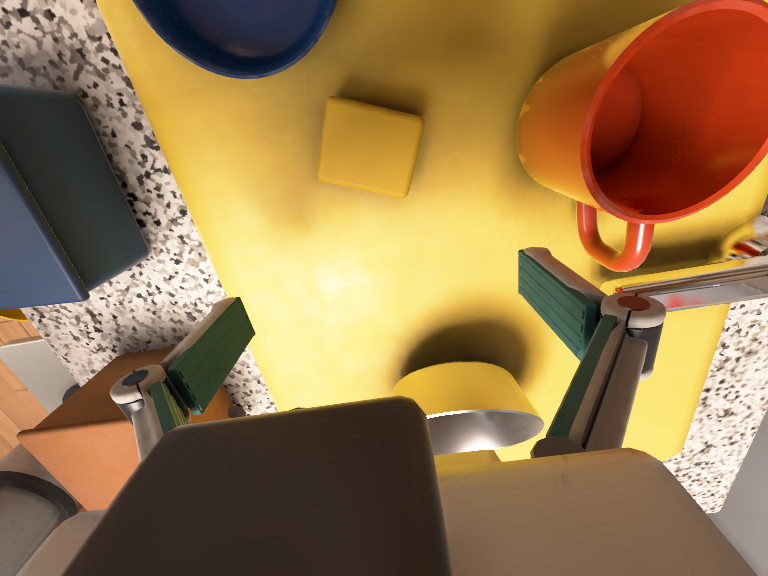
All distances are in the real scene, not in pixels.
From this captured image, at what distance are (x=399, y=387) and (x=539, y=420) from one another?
0.097m

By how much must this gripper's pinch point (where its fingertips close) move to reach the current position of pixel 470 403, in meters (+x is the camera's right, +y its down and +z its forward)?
(0.056, 0.069, 0.030)

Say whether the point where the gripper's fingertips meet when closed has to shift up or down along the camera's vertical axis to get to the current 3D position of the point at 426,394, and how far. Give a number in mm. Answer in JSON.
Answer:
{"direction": "down", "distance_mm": 68}

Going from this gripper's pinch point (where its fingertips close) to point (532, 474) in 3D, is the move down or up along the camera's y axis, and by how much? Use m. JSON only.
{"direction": "down", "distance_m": 0.024}

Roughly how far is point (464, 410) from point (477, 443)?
11.4 cm

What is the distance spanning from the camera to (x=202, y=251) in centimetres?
26.7

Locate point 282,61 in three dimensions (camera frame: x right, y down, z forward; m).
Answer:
(-0.050, -0.113, 0.162)

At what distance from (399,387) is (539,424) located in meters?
0.102

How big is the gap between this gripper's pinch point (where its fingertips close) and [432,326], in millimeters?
105

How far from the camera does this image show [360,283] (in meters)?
0.248

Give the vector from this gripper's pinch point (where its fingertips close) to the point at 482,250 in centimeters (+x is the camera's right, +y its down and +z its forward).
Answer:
(7.4, -3.0, 6.4)

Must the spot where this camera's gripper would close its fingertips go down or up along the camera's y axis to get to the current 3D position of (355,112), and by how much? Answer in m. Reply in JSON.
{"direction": "up", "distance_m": 0.097}

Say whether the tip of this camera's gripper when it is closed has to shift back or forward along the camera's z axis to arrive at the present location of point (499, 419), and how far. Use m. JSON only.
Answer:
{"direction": "forward", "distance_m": 0.108}

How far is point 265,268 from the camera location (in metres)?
0.242

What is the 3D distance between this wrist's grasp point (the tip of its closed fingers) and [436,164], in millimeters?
98

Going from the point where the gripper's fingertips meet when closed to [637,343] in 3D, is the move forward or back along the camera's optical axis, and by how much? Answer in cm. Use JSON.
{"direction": "back", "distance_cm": 7.4}

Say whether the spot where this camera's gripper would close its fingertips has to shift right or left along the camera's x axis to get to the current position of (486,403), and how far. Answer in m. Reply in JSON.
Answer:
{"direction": "right", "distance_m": 0.066}

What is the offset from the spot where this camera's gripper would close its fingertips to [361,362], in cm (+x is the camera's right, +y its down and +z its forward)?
(-1.7, 6.1, 10.8)

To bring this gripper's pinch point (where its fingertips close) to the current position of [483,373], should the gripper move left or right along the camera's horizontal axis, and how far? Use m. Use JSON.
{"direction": "right", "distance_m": 0.071}

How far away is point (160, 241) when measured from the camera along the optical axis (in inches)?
10.35
